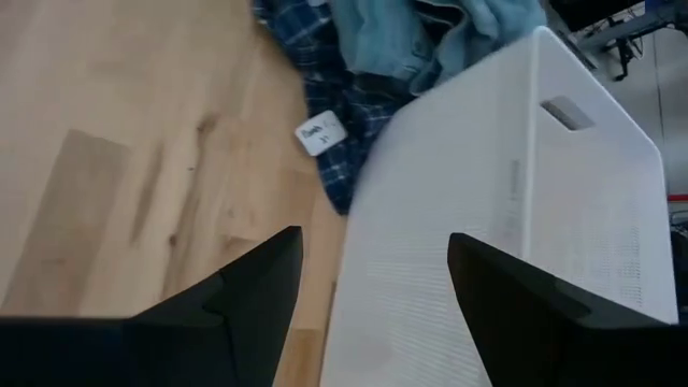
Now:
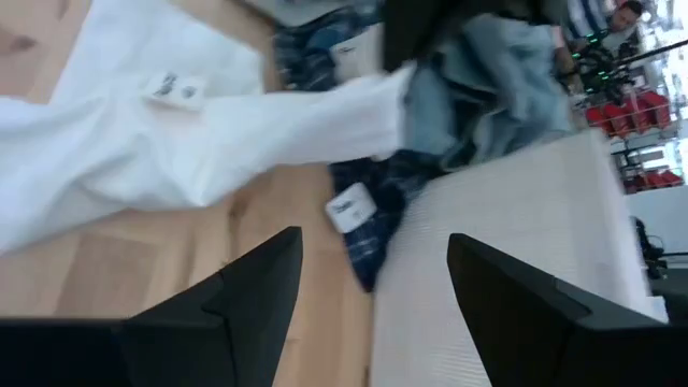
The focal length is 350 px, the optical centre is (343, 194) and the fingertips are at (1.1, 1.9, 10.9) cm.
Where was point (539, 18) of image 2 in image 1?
out of view
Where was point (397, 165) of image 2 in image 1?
[366, 91]
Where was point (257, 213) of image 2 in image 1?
[225, 131]
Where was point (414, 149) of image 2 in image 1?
[380, 75]
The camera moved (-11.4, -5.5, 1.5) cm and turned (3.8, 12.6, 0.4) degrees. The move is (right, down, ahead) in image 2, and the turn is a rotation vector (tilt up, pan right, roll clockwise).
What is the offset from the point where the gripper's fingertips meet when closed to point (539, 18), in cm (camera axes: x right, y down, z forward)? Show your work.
Match in image 1: out of view, so can't triangulate
Depth ≈ 22.2 cm
Right of the camera ≈ 12.6 cm
Down from the camera ≈ -11.3 cm
Offset = (right, down, depth) - fingertips = (12.6, -11.3, 22.2) - (1.1, 1.9, 10.9) = (11.5, -13.2, 11.3) cm
Between the fingers? no
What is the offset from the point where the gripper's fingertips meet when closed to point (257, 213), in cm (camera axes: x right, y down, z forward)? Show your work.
Match in image 1: (225, 131)
Lens distortion: small
With the camera's turn undone = (225, 131) rotated by (-3.8, -12.6, -0.4) degrees = (132, 151)
Disparity in x = 132 - 257 = -125 px
Pixels from centre = 132 - 343 = -211 px
Depth = (focal length · move right - pixels from centre · move ahead) / disparity = (350 · (-11.4) - (-211) · 1.5) / (-125) = (-3990 - (-316.5)) / (-125) = -3673.5 / (-125) = 29.4 cm
Right of the camera = (x - centre x) · depth / focal length = (257 - 343) · 29.4 / 350 = -7.2 cm
Down from the camera = (y - centre y) · depth / focal length = (213 - 194) · 29.4 / 350 = 1.6 cm
Offset = (right, down, depth) - fingertips = (-7.2, 1.6, 29.4) - (1.1, 1.9, 10.9) = (-8.3, -0.3, 18.5) cm
Between the fingers? no
